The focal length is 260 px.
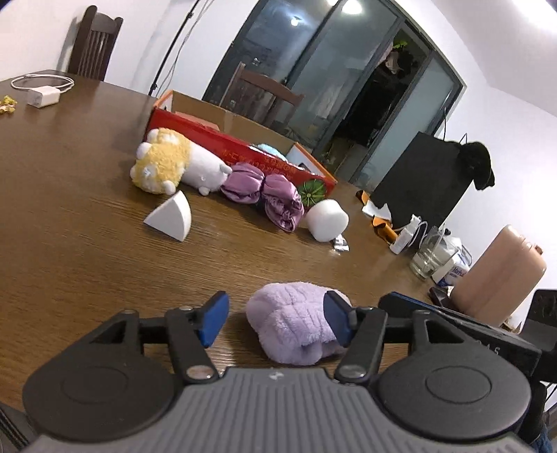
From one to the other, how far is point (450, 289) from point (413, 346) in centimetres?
64.5

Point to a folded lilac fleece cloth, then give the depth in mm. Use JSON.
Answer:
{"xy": [296, 321], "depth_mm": 157}

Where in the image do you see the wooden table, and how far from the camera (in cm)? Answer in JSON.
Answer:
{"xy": [86, 216], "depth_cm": 18.9}

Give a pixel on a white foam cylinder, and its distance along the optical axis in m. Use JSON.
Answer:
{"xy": [327, 220], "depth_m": 0.367}

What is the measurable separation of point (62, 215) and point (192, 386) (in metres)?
0.212

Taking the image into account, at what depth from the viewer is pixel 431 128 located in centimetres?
245.0

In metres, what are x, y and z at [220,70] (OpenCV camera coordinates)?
(-0.457, -1.310, 1.766)

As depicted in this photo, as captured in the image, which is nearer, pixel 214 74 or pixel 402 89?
pixel 214 74

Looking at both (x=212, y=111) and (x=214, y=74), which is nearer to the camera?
(x=212, y=111)

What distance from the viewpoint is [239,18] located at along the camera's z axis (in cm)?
144.4

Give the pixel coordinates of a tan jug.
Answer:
(501, 275)

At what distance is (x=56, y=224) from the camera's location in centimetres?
16.1

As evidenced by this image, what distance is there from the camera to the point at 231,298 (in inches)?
8.41

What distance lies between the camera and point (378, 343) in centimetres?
7.3

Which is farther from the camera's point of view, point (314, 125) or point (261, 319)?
point (314, 125)

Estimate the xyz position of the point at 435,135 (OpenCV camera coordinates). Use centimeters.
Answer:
(183.0, -112.8, 246.0)

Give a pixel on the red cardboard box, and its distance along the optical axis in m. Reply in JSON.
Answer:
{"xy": [243, 146], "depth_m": 0.363}

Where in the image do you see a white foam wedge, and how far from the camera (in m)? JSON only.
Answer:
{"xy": [172, 218], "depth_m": 0.222}

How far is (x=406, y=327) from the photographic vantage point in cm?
8.5

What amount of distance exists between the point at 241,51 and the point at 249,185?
1976mm

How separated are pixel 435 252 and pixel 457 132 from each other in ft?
9.478

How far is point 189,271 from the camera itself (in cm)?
21.2

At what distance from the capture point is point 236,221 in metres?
0.316
